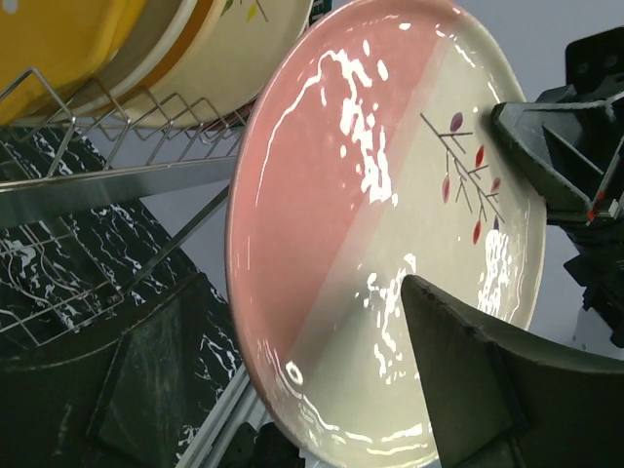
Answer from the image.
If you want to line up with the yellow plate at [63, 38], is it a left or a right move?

Left.

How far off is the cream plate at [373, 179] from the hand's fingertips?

4.8 centimeters.

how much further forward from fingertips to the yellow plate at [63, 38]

7.4 centimeters.

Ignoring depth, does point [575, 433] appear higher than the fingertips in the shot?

No.

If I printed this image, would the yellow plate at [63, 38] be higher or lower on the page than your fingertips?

Higher.

